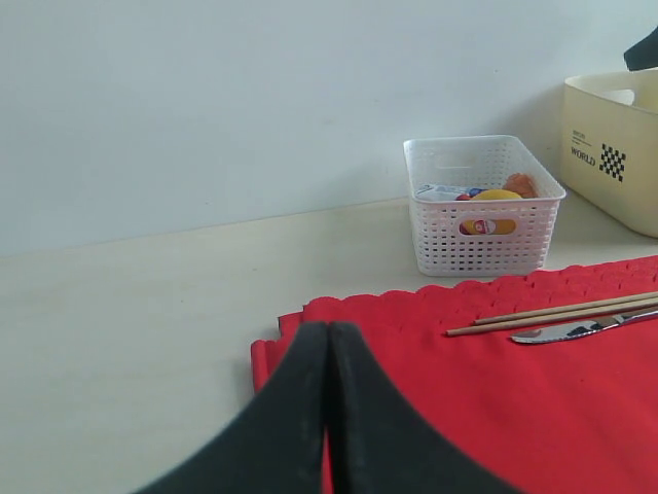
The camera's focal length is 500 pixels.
How far is the spot at (416,182) from the spot at (158,363) (inches)? Roughly is fine. Answer in JSON. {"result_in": 16}
How far is the spot at (58,357) from the spot at (191,376) (inches)? Roughly is fine. Answer in JSON. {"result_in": 5}
How far is the spot at (265,308) from the spot at (427,398) (inches)? Roughly is fine. Answer in JSON. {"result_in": 8}
Which of the spot at (58,357) and the spot at (427,398) is at the greater distance from the camera? Answer in JSON. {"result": "spot at (58,357)"}
What distance separates the spot at (158,363) from the camera (inches)? Roughly is fine. Answer in JSON. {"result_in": 18}
Tell me how far into the scene the spot at (191,376) sits, measured from the camera. Answer in inches. Roughly is fine. Answer in JSON. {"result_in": 17}
camera to the spot at (416,182) distance pls
Answer in inches. Roughly is fine. Answer in JSON. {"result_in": 27}
Which is farther out, the spot at (265,308) or the spot at (570,96)? Answer in JSON. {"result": "spot at (570,96)"}
